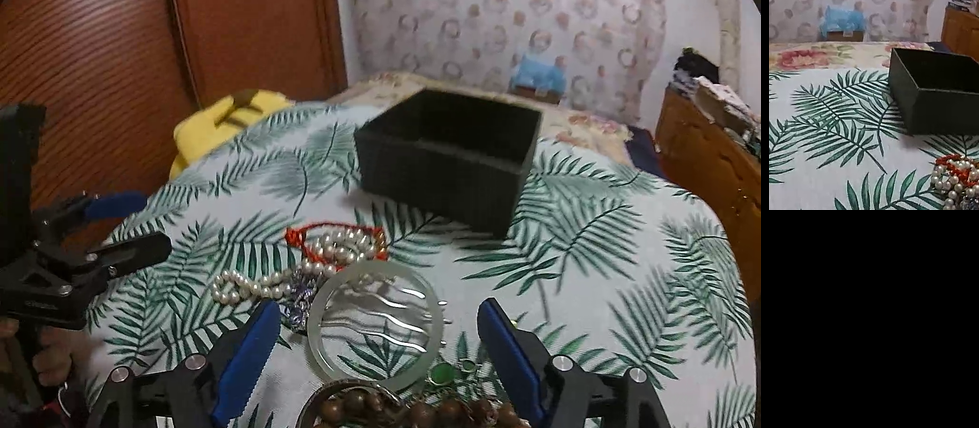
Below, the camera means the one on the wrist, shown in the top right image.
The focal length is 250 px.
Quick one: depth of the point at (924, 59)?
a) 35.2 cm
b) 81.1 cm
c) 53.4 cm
a
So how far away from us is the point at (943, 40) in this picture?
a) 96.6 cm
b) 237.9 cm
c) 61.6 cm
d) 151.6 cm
b
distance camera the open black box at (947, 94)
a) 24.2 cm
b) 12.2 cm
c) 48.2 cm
a
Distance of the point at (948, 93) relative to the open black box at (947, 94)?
0.1 cm
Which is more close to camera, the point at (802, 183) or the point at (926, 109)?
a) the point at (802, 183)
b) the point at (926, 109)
a
